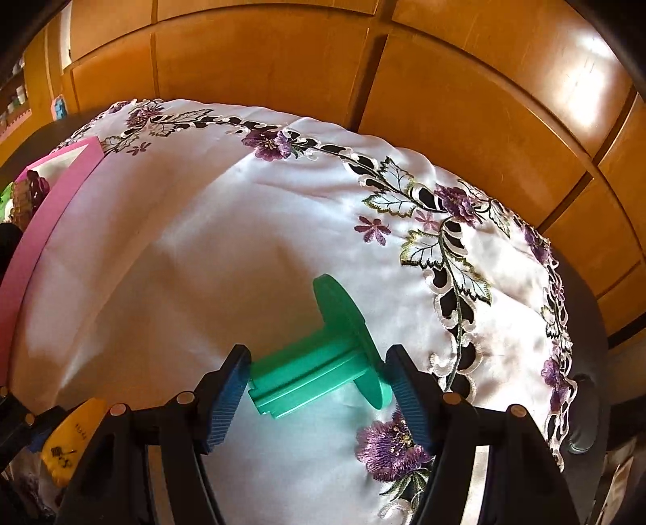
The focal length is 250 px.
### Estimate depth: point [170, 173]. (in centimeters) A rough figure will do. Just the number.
17

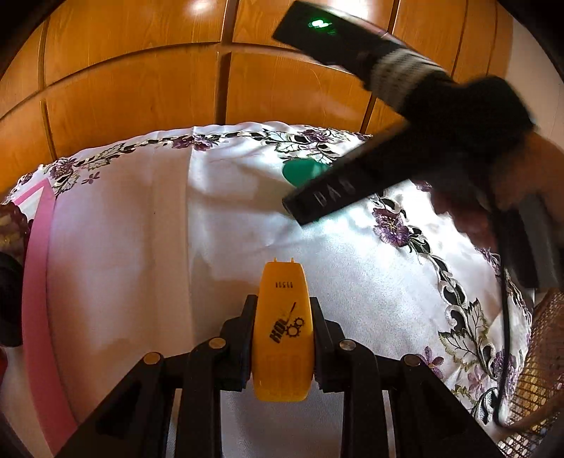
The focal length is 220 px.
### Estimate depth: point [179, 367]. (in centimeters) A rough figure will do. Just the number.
7

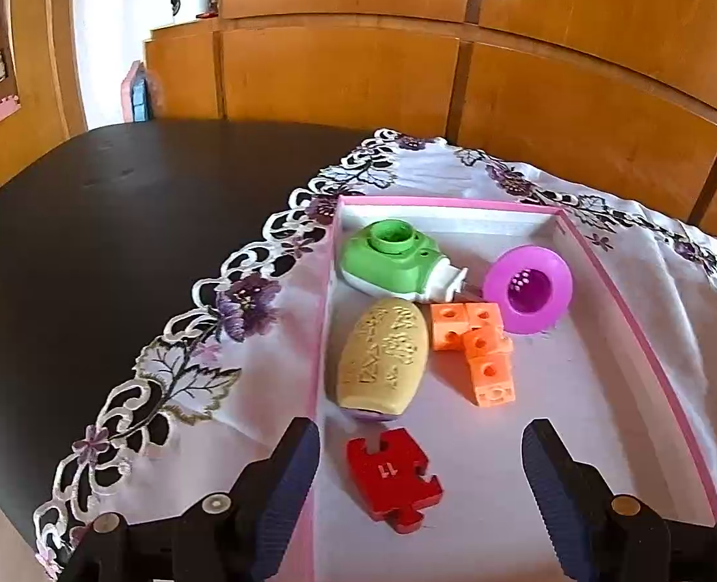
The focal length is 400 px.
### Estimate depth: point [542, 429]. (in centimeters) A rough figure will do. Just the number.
9

